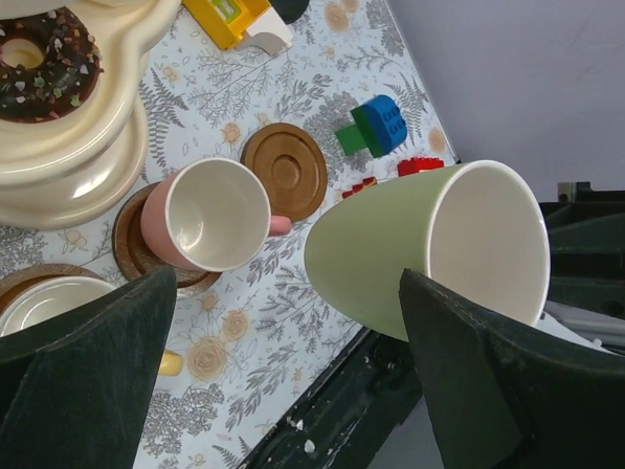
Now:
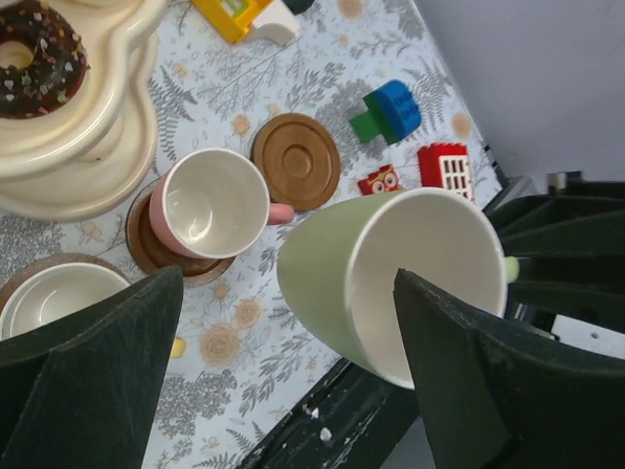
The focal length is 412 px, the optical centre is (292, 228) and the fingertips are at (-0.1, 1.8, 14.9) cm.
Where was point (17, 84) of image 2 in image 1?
[29, 86]
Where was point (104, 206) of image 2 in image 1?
[91, 214]
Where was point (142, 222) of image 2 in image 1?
[131, 231]
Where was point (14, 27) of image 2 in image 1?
[24, 24]
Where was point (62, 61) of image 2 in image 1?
[77, 63]
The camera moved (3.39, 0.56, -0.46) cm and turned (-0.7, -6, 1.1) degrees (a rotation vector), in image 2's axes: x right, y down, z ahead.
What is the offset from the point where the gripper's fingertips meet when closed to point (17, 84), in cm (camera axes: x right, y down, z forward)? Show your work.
Same point in image 1: (29, 86)
Lens distortion: small
With the camera's turn undone = (29, 86) rotated by (0.7, 6, -1.1) degrees = (83, 93)
Shift in x = 83 - 17 = 66 px
Pixels from centre = 83 - 292 = -209 px
Depth = (focal length * move right - pixels from centre * move ahead) / shift = (412 * 3.39 - (-209) * (-0.46)) / 66 = (1396.68 - 96.14) / 66 = 1300.54 / 66 = 19.7 cm
Right of the camera: about -13.4 cm
Down from the camera: about -7.0 cm
Offset = (right, down, depth) - fingertips = (-13.4, -7.0, 19.7) - (-0.1, 1.8, 14.9) = (-13.3, -8.8, 4.8) cm
Between the fingers? no
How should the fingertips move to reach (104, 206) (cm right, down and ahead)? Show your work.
Same point in image 1: (91, 214)
Lens distortion: small
With the camera's turn undone = (91, 214) rotated by (0.7, 6, -1.1) degrees = (142, 213)
Shift in x = 142 - 104 = 38 px
Pixels from centre = 142 - 292 = -150 px
Depth = (focal length * move right - pixels from centre * move ahead) / shift = (412 * 3.39 - (-150) * (-0.46)) / 38 = (1396.68 - 69) / 38 = 1327.68 / 38 = 34.9 cm
Right of the camera = (x - centre x) * depth / focal length = (104 - 292) * 34.9 / 412 = -15.9 cm
Down from the camera = (y - centre y) * depth / focal length = (206 - 228) * 34.9 / 412 = -1.9 cm
Offset = (right, down, depth) - fingertips = (-15.9, -1.9, 34.9) - (-0.1, 1.8, 14.9) = (-15.8, -3.7, 20.0) cm
Between the fingers? no
